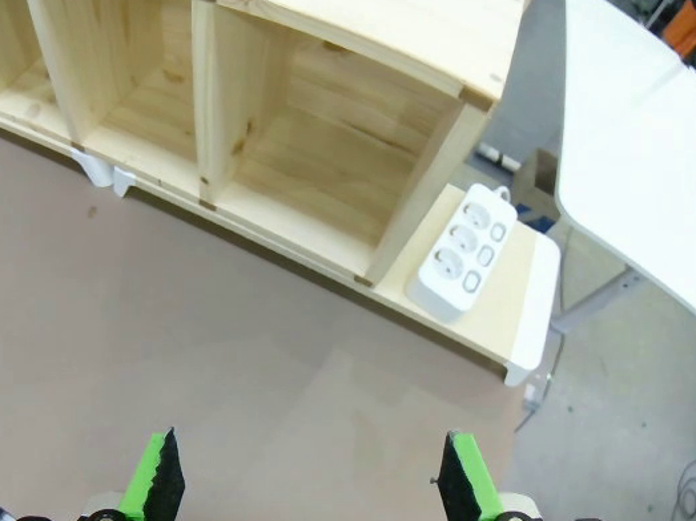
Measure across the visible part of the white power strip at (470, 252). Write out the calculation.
True size ≈ 7.0 cm
Endpoints: (441, 234), (493, 267)
Size in pixels = √((493 - 441)² + (267 - 234)²) = 62 px
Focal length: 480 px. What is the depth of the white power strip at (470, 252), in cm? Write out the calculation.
Depth = focal length × true size / size in pixels = 480 × 7.0 / 62 = 54.2 cm
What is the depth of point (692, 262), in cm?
72.8
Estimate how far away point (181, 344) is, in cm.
52.4
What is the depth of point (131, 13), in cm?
46.5
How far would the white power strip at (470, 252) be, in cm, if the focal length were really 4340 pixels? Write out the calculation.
Depth = focal length × true size / size in pixels = 4340 × 7.0 / 62 = 490.0 cm
